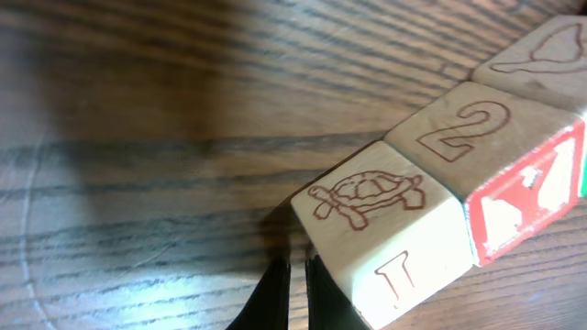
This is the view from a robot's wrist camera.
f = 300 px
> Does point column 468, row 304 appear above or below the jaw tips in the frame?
In the frame, point column 468, row 304 is below the jaw tips.
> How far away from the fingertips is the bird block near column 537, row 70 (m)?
0.087 m, roughly.
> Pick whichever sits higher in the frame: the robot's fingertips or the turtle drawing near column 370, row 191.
In the frame, the turtle drawing near column 370, row 191 appears higher than the robot's fingertips.
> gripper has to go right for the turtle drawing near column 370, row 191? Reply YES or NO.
YES
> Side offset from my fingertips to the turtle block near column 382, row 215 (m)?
Maybe 0.021 m right.
